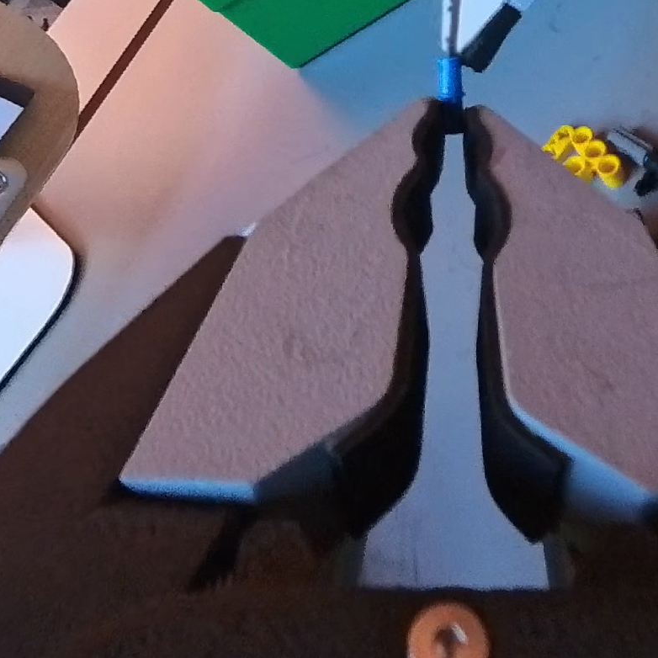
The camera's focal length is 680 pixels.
Q1. I need to know which of the surface at <205, 308> and the surface at <225, 224> is farther from the camera. Tell me briefly.
A1. I think the surface at <225, 224>.

Q2. Where along the depth axis is the surface at <497, 596>, counting from the camera? Roughly is fine. Tell me briefly.
A2. Depth: 6cm.

Q3. Who's closer to the camera, the surface at <421, 330> or the surface at <384, 91>? Tell me briefly.
A3. Pretty sure it's the surface at <421, 330>.

Q4. I'd like to know the distance between the surface at <384, 91> and the surface at <205, 308>. Roughly is fine. Tell me briefly.
A4. Straight line: 22cm.

Q5. I need to know: is the surface at <39, 424> over 10cm from the camera?
A5. No

